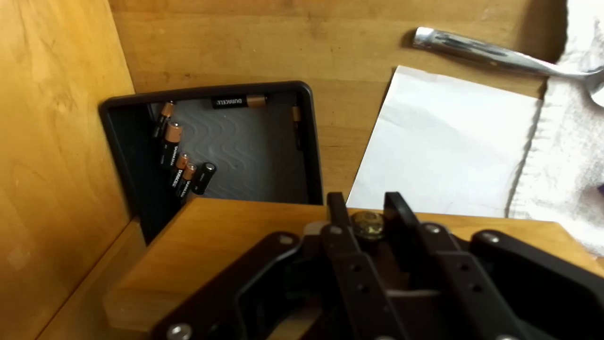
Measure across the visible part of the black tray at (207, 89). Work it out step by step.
Physical span ≈ 17.7 cm
Edges: (117, 173), (316, 128)
Apparent span = √((316 - 117)² + (173 - 128)²) = 204 px
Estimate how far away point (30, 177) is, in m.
0.219
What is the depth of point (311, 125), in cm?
27.5
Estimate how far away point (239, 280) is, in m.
0.099
